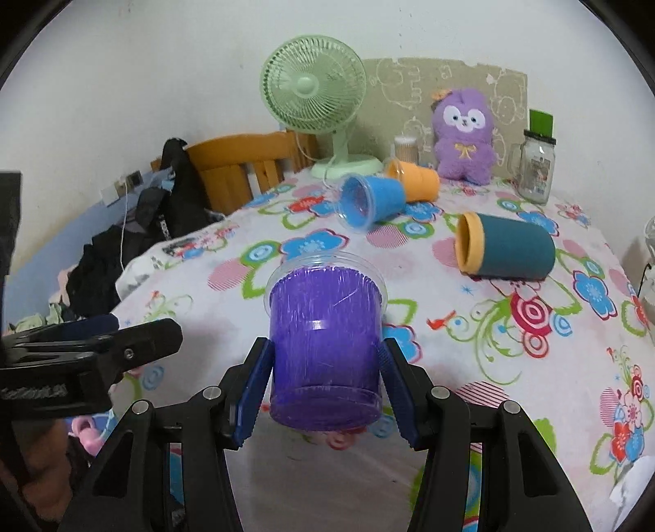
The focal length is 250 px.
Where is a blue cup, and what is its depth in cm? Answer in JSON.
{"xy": [369, 200], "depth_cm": 27.8}
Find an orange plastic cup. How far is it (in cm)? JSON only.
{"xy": [419, 181], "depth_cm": 33.7}
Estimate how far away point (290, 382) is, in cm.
9.7
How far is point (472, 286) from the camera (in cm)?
21.7
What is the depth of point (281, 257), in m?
0.302
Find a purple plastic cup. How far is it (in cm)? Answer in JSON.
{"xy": [326, 302], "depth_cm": 11.4}
